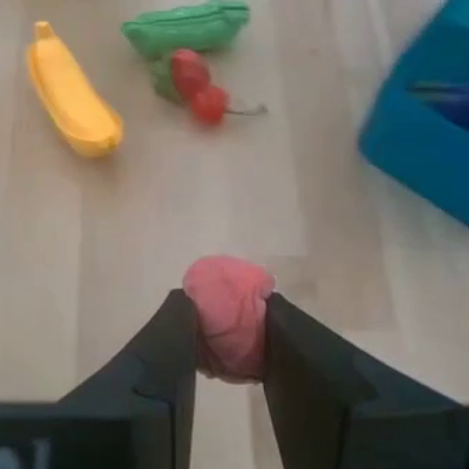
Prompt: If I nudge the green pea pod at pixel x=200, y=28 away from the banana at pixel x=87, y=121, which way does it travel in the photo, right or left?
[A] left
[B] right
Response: [B]

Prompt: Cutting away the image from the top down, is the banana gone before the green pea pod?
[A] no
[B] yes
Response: [A]

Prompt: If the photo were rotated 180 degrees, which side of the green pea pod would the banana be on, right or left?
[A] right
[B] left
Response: [A]

